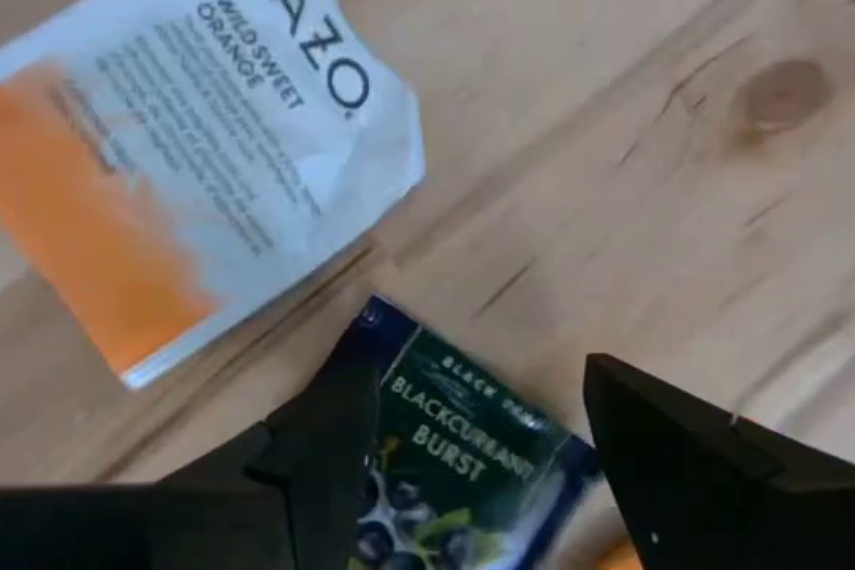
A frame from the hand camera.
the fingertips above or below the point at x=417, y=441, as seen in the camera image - above
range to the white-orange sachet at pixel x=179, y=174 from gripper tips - 8 centimeters
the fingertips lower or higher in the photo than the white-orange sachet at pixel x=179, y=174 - lower
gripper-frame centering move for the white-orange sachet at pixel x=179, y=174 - left: 6 centimeters and up: 4 centimeters
